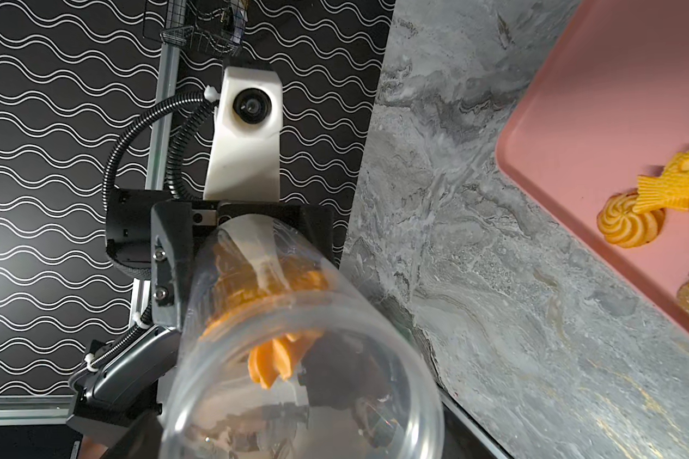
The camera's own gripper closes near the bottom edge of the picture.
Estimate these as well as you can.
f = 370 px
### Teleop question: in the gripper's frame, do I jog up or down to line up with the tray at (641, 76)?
up

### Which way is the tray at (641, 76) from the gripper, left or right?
right

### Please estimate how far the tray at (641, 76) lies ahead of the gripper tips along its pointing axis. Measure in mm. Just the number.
253

